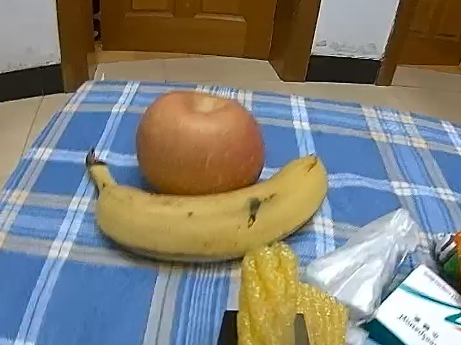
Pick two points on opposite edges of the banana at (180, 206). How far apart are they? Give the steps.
True size ~ 12.3 cm
Opposite edges: (96, 205), (316, 209)
Apparent size = sqrt((316 - 96)**2 + (209 - 205)**2) = 220 px
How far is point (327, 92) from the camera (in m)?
1.585
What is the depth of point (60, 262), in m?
0.198
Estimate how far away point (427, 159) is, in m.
0.312
